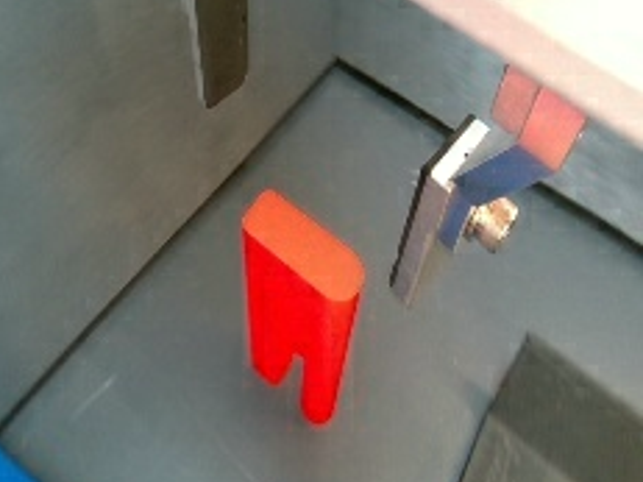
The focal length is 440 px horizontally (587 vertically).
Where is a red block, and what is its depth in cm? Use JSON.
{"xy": [304, 285], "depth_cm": 17.1}
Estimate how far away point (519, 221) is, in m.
0.313
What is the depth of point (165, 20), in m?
0.290
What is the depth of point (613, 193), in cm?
29.7
